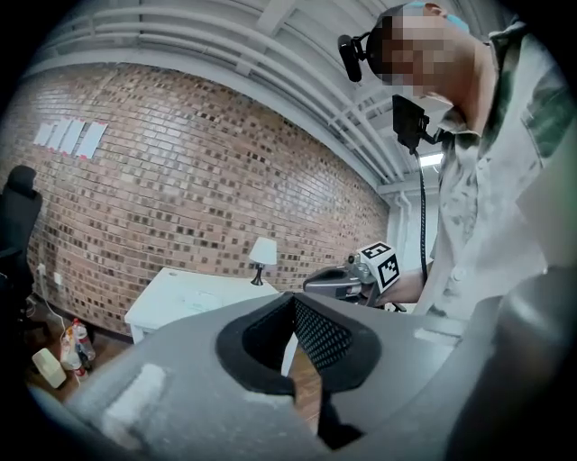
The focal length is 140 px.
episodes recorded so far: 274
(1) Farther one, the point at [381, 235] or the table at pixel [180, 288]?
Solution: the point at [381, 235]
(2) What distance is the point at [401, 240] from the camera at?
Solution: 2.17 m
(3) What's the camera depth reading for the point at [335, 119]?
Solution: 1.16 m
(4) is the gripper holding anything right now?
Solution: no, there's nothing visible between its dark jaws.
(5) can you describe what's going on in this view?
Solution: it's a fisheye view of a room with a brick wall and white pipes along the ceiling. a person in a light patterned shirt with gear strapped to their head stands on the right, near a device with a black and white marker cube. a white table and a lamp are further back, and there's a dark chair on the left.
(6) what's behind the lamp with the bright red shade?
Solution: the lampshade is actually white, and there's a brick wall behind it.
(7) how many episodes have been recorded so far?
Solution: 274 episodes
